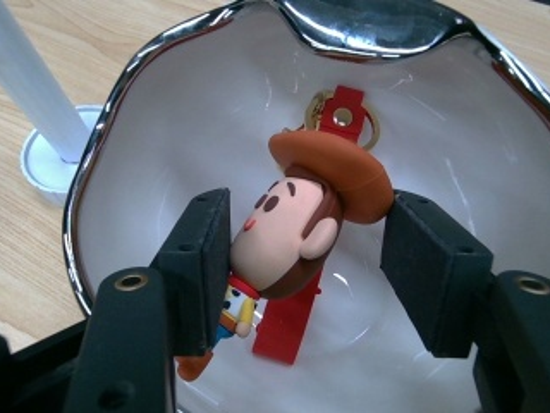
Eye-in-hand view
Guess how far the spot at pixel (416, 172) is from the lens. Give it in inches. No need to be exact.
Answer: 6 inches
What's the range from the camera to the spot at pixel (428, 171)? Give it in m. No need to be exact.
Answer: 0.15 metres
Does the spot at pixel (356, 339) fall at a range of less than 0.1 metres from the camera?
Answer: no
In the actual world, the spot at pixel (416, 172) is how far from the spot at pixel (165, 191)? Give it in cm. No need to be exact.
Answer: 10 centimetres
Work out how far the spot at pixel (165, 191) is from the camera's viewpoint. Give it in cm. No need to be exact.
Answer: 14 centimetres
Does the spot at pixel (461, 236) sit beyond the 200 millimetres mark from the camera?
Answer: no
